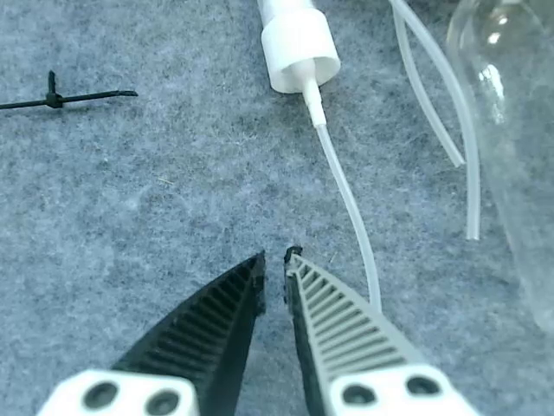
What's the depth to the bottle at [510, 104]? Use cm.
12.5 cm.
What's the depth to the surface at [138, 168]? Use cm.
14.6 cm.
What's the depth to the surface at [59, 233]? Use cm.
15.1 cm.
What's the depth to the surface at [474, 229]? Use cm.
12.5 cm.
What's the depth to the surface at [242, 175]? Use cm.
13.9 cm.
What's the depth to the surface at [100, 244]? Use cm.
14.8 cm.
